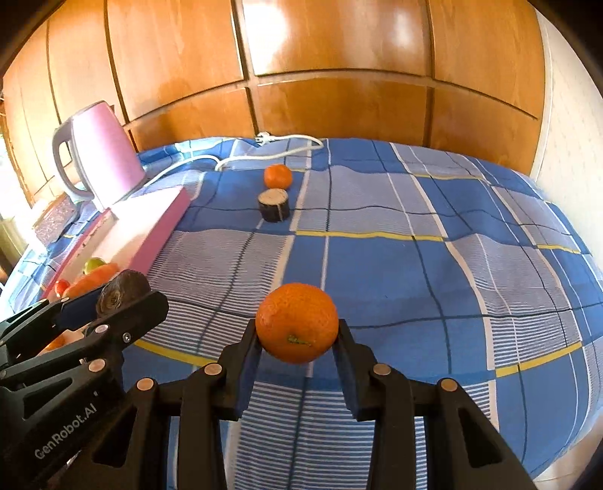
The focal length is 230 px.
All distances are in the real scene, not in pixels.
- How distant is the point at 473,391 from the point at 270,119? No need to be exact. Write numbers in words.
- twenty-two inches
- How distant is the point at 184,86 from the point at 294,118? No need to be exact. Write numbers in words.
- eleven inches
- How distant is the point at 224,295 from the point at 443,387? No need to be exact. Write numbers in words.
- seven inches
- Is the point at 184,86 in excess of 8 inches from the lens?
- yes
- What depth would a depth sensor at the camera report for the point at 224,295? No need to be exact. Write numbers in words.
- seven inches
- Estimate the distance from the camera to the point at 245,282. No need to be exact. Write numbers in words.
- eight inches
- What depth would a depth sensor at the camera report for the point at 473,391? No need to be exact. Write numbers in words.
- four inches
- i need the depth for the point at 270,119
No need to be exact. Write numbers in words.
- seventeen inches
